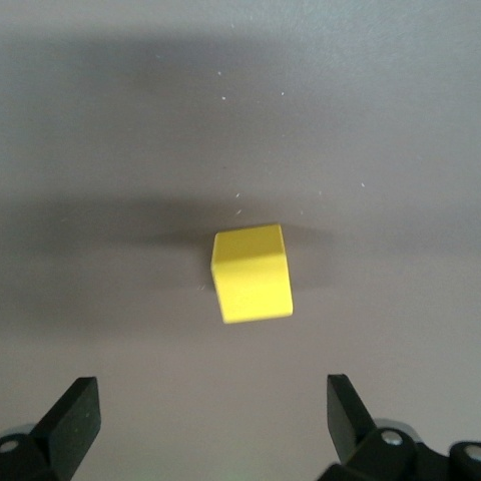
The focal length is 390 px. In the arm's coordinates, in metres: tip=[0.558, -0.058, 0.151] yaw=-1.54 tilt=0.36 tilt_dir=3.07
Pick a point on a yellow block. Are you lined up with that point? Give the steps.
Yellow block: pixel (251, 275)
Going straight down, the gripper lands at: (227, 249)
Gap right in the picture: about 0.017 m
Gap up in the picture: about -0.013 m
Picture right, in the arm's axes = (cos(yaw), sin(yaw)) = (cos(-1.54), sin(-1.54)) = (0.031, -1.000)
Picture up, in the arm's axes = (-sin(yaw), cos(yaw)) = (1.000, 0.031)
Move = gap right * picture right + gap up * picture up = 0.017 * (0.031, -1.000) + (-0.013) * (1.000, 0.031) = (-0.012, -0.017) m
Goal = tip + move = (0.558, -0.058) + (-0.012, -0.017) = (0.546, -0.075) m
Length of the move = sqrt((-0.012)^2 + (-0.017)^2) = 0.021 m
Lined up (within 0.02 m)? 0.021 >= 0.02, so no
